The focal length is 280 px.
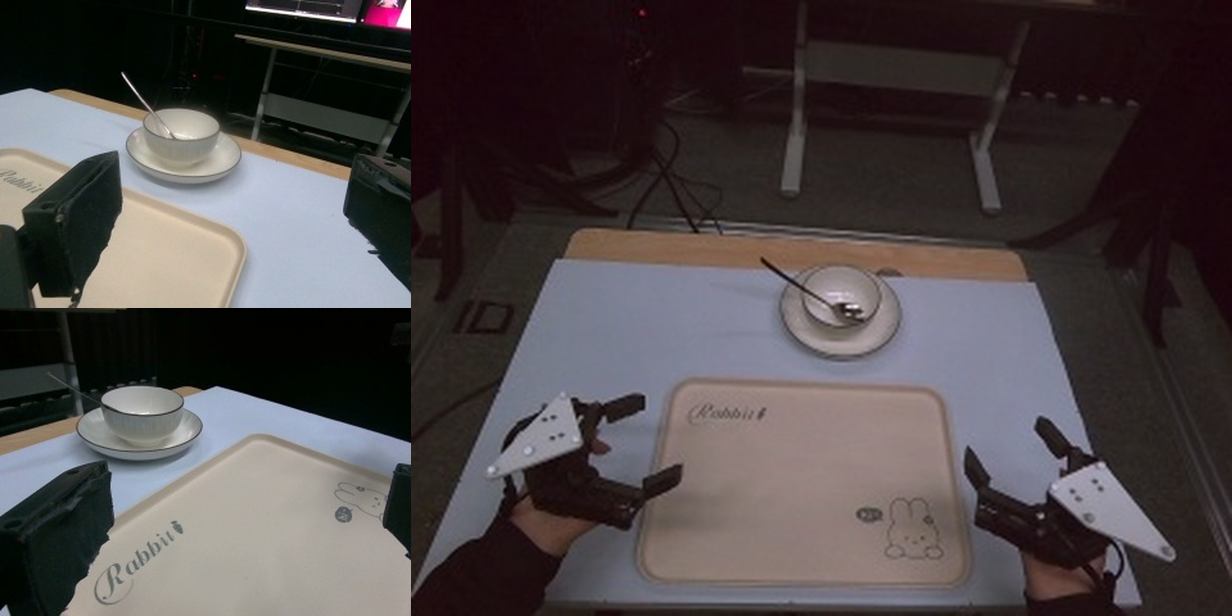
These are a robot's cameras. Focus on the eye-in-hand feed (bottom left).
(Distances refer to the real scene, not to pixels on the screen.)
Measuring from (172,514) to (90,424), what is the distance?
22.1 centimetres

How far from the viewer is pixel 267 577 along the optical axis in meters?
0.241

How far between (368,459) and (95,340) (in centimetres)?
232.4

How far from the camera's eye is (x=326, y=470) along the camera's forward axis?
0.399m

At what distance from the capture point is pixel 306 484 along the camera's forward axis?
14.43 inches

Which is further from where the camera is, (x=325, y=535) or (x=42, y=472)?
(x=42, y=472)

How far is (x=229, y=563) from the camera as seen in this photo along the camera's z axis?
0.251 meters

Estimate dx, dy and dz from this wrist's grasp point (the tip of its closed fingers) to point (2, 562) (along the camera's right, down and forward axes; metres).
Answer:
(-0.057, 0.013, -0.054)

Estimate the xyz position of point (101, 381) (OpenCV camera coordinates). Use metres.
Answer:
(-0.881, -0.688, 2.442)

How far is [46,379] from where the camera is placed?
1.673m

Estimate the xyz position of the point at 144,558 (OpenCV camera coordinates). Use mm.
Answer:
(-53, 86, 250)

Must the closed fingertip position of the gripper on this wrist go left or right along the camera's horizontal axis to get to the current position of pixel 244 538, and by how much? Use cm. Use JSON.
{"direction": "right", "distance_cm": 2.3}

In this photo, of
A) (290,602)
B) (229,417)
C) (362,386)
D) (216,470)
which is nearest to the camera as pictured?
(290,602)

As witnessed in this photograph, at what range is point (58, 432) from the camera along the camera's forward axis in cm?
49.6

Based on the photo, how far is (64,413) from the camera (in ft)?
6.556

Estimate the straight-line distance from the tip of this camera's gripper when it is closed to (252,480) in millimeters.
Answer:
259

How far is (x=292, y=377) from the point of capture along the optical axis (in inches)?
40.67

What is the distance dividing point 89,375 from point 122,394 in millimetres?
2164

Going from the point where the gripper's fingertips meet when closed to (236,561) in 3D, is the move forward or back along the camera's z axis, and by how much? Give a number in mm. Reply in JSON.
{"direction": "forward", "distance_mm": 141}

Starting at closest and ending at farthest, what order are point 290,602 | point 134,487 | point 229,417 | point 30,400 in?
point 290,602 < point 134,487 < point 229,417 < point 30,400

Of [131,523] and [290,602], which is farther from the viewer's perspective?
[131,523]

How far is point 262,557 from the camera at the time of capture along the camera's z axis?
0.851ft

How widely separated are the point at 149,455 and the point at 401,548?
0.998 ft

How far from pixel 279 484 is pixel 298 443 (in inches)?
5.71

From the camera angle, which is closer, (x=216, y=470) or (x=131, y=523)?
(x=131, y=523)

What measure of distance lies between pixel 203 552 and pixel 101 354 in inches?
95.89

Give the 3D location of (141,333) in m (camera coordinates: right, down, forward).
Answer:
(-0.560, -1.146, 2.505)
